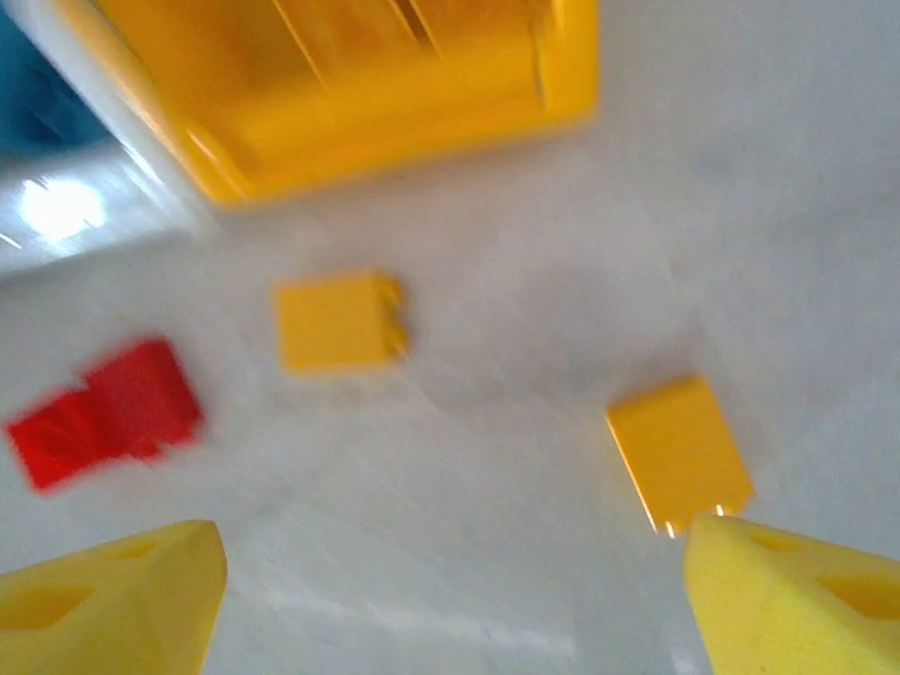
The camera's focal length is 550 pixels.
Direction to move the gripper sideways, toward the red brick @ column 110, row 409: left.
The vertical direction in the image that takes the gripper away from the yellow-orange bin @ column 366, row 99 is down.
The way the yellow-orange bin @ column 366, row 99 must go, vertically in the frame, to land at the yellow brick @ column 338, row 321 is down.
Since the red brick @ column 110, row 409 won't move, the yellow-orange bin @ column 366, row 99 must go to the left in the image to meet it.
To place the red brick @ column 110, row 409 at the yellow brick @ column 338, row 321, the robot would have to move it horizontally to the right in the image.
